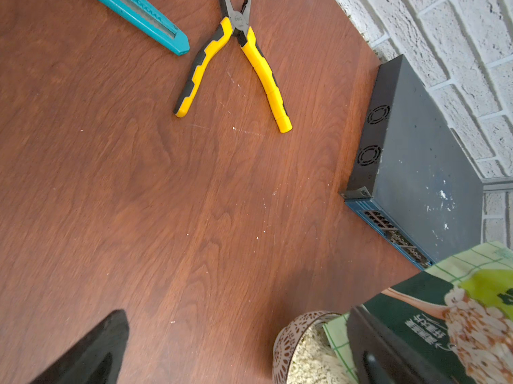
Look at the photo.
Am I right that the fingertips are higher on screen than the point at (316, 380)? Yes.
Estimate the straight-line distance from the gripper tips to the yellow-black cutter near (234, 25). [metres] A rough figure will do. About 0.28 metres from the yellow-black cutter near (234, 25).
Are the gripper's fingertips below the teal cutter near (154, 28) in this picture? Yes.
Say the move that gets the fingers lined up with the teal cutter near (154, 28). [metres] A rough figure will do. Slide 0.08 metres to the left and 0.12 metres up.
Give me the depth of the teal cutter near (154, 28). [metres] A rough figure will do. The teal cutter near (154, 28) sits about 0.22 metres away.
